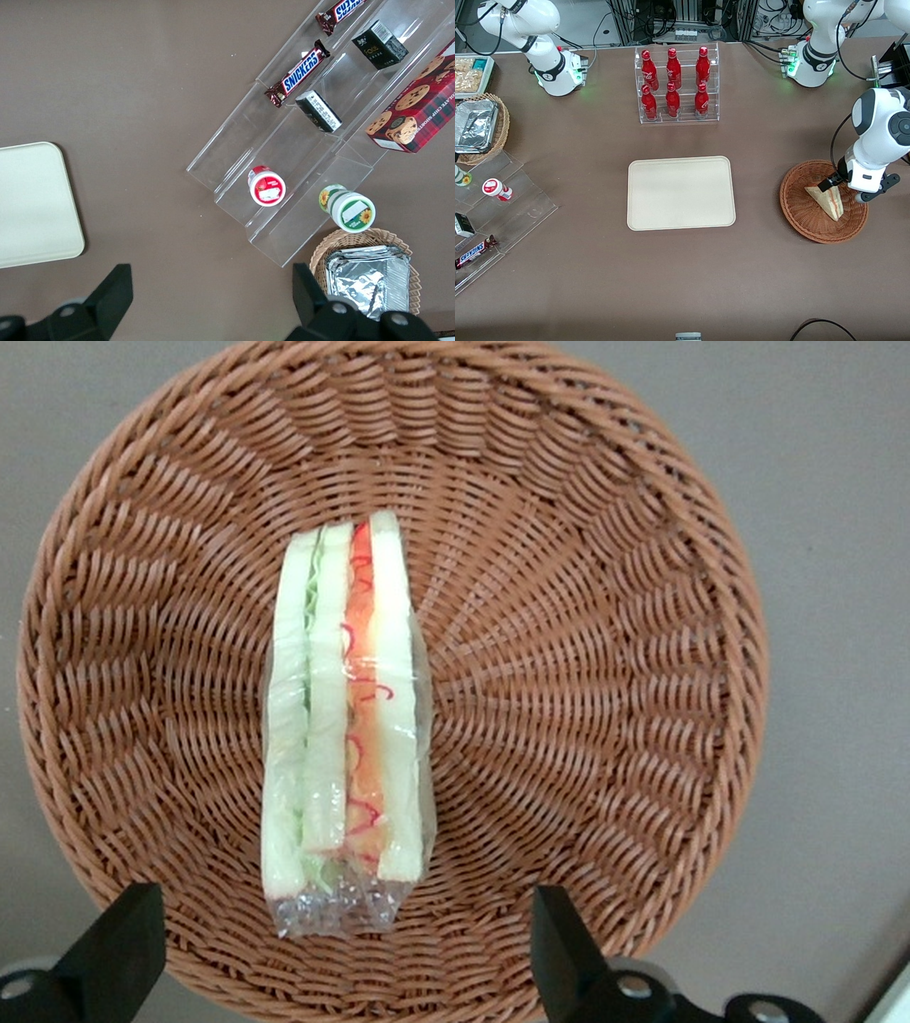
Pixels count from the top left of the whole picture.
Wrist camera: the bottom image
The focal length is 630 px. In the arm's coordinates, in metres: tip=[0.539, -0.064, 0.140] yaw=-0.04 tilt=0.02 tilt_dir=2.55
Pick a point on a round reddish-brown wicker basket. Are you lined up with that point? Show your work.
Round reddish-brown wicker basket: pixel (606, 671)
Spot straight below the gripper: (357, 871)
Offset right in the image: about 0.104 m
Offset up in the image: about 0.043 m
Image right, in the arm's axes = (cos(yaw), sin(yaw)) = (cos(-0.04), sin(-0.04)) = (0.999, -0.040)
Image up, in the arm's axes = (-sin(yaw), cos(yaw)) = (0.040, 0.999)
Move = offset right * image right + offset up * image up = 0.104 * (0.999, -0.040) + 0.043 * (0.040, 0.999) = (0.106, 0.039) m
Target = tip + move = (0.539, -0.064) + (0.106, 0.039) = (0.645, -0.025) m
Length of the move = sqrt(0.106^2 + 0.039^2) = 0.113 m
Lined up (within 0.02 m)? 0.113 >= 0.02, so no
